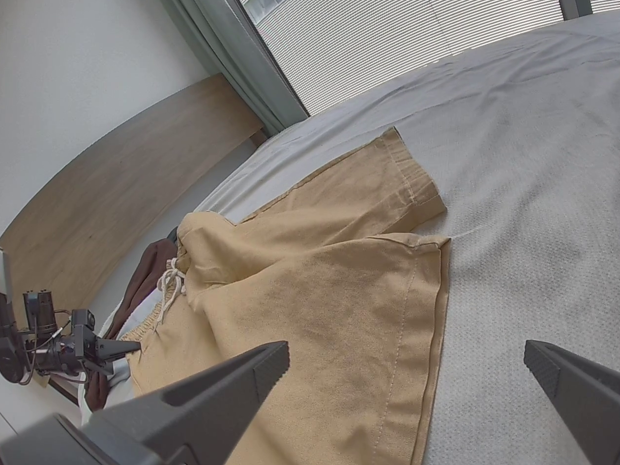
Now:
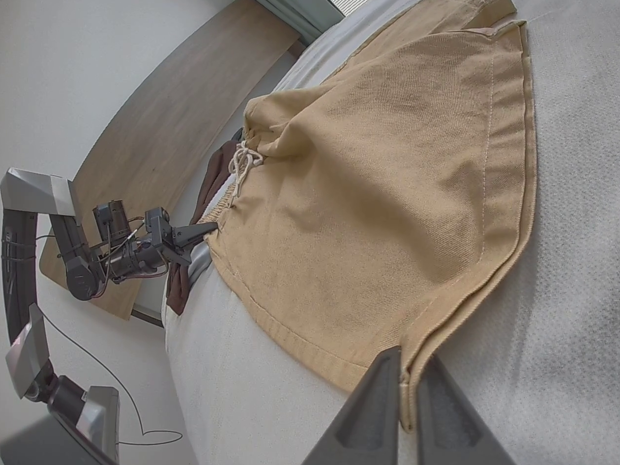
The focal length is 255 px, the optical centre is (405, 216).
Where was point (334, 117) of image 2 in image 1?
[241, 328]
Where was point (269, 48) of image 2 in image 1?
[230, 133]
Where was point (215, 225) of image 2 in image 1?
[138, 345]
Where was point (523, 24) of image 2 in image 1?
[446, 244]
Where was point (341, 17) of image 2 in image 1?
[305, 116]
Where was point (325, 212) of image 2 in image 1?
hidden
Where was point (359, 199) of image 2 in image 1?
[264, 430]
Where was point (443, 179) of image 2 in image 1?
[339, 439]
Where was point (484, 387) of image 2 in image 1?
out of view
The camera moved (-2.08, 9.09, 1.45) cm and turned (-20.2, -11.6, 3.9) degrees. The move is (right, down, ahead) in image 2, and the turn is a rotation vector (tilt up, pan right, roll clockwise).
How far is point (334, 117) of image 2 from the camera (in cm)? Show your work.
Same point in image 1: (241, 328)
Lens distortion: too large to triangulate
Depth ≈ 16.7 cm
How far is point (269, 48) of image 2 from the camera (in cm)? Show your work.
Same point in image 1: (230, 133)
Lens distortion: too large to triangulate
Depth ≈ 102.6 cm
